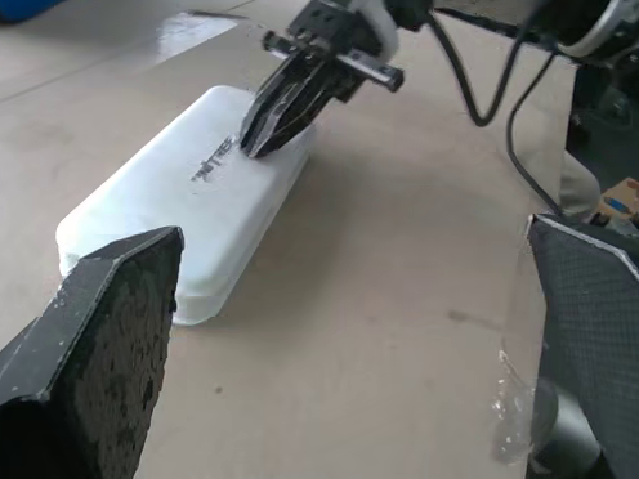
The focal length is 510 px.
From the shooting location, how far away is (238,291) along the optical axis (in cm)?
25.3

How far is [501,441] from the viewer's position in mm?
230

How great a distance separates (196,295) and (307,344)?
0.185 ft

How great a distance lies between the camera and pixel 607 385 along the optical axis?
75mm

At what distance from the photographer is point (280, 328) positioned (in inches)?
9.64

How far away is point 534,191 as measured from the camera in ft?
1.279

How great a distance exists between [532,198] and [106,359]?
1.217ft

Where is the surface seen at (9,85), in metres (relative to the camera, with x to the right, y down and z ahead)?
(-0.210, -0.104, 0.333)

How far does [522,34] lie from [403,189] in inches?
5.21

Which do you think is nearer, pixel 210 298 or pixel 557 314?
pixel 557 314

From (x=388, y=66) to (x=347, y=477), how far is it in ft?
0.675

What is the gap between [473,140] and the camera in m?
0.428

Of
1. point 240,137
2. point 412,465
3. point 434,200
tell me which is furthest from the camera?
point 434,200

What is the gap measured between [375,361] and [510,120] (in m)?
0.312

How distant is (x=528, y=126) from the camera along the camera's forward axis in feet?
1.539

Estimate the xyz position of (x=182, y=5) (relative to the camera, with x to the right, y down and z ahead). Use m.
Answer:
(-0.140, -0.240, 0.504)

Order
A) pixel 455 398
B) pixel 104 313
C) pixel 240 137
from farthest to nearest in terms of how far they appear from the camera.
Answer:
1. pixel 240 137
2. pixel 455 398
3. pixel 104 313

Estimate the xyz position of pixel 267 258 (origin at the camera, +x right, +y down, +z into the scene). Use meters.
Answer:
(-0.028, 0.010, 0.272)

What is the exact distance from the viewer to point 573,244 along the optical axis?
83 millimetres

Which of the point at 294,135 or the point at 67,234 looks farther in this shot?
the point at 294,135

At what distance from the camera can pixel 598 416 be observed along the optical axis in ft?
0.255
